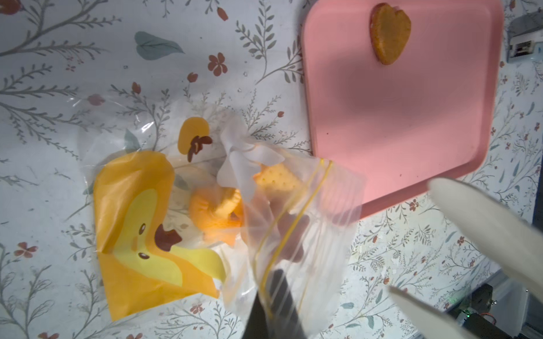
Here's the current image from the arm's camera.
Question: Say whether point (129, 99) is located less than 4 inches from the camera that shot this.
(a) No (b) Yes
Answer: a

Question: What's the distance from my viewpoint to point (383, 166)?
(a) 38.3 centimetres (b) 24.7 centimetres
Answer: b

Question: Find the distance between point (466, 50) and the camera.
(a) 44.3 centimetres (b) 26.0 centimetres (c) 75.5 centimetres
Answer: b

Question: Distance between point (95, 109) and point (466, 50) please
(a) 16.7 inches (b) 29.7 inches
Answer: a

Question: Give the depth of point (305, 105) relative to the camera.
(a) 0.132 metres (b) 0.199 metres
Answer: b

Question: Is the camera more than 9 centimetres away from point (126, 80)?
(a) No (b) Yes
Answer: b

